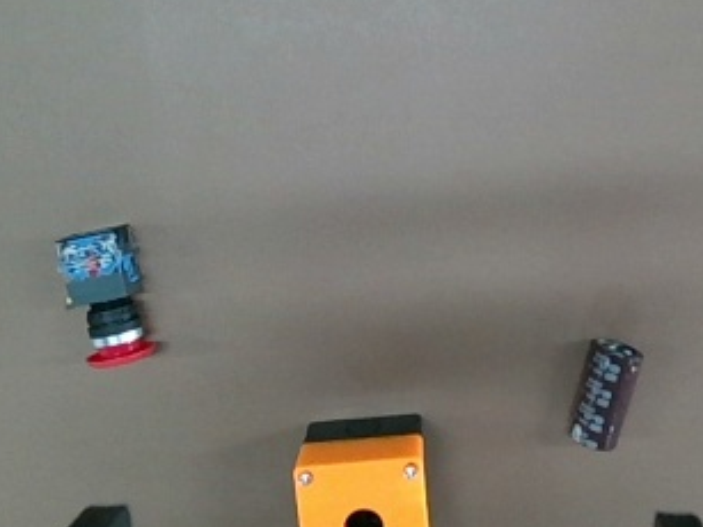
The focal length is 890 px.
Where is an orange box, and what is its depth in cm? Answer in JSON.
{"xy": [358, 482], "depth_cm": 49.7}
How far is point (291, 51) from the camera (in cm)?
51.0
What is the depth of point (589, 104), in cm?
52.3
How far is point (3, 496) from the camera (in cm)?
55.1
